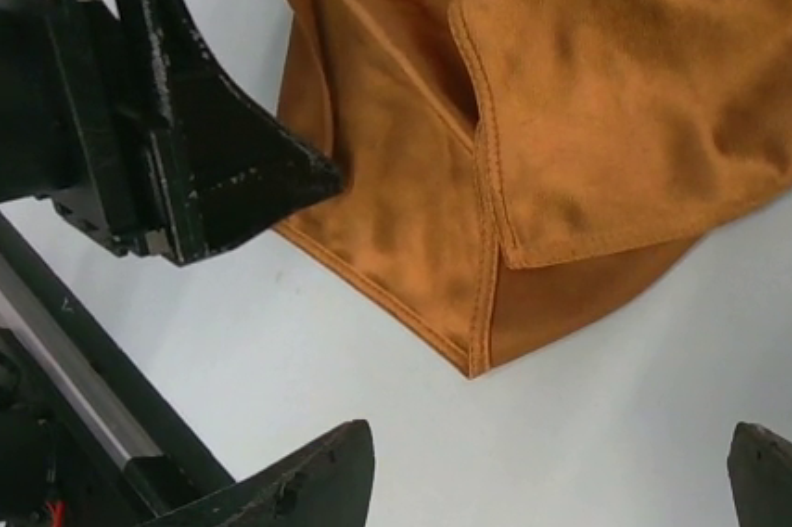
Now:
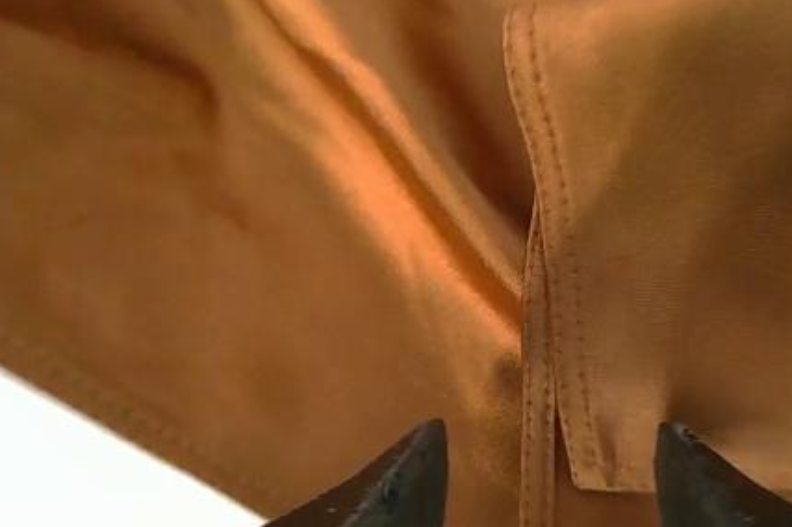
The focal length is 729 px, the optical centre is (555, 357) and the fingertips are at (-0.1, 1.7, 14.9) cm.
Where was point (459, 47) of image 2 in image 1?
[437, 28]
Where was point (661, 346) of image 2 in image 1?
[546, 173]
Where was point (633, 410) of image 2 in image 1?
[532, 215]
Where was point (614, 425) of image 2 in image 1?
[523, 226]
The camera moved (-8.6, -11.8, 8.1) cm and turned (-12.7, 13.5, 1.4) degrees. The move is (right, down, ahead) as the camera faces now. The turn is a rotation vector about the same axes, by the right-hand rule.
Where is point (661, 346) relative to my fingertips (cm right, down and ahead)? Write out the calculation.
Same point in image 1: (546, 173)
Lens distortion: small
Without the rotation = (546, 173) rotated by (12.7, -13.5, -1.4) degrees = (354, -20)
Parallax in y = -20 - 346 = -366 px
Pixels from centre = -20 - 357 = -377 px
Depth = (focal length * move down - pixels from centre * move ahead) / parallax = (729 * (-11.8) - (-377) * 8.1) / (-366) = (-8602.2 - (-3053.7)) / (-366) = -5548.5 / (-366) = 15.2 cm
Right of the camera = (x - centre x) * depth / focal length = (661 - 555) * 15.2 / 729 = 2.2 cm
Down from the camera = (y - centre y) * depth / focal length = (346 - 357) * 15.2 / 729 = -0.2 cm
Offset = (right, down, depth) - fingertips = (2.2, -0.2, 15.2) - (-0.1, 1.7, 14.9) = (2.3, -1.9, 0.3) cm
Between the fingers? no
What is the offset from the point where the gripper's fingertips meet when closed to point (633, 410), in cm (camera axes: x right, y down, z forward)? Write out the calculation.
Same point in image 1: (532, 215)
Lens distortion: small
Without the rotation = (532, 215) rotated by (12.7, -13.5, -1.4) degrees = (340, 30)
Parallax in y = 30 - 410 = -380 px
Pixels from centre = 30 - 357 = -327 px
Depth = (focal length * move down - pixels from centre * move ahead) / parallax = (729 * (-11.8) - (-327) * 8.1) / (-380) = (-8602.2 - (-2648.7)) / (-380) = -5953.5 / (-380) = 15.7 cm
Right of the camera = (x - centre x) * depth / focal length = (633 - 555) * 15.7 / 729 = 1.7 cm
Down from the camera = (y - centre y) * depth / focal length = (410 - 357) * 15.7 / 729 = 1.1 cm
Offset = (right, down, depth) - fingertips = (1.7, 1.1, 15.7) - (-0.1, 1.7, 14.9) = (1.8, -0.6, 0.8) cm
Between the fingers? maybe
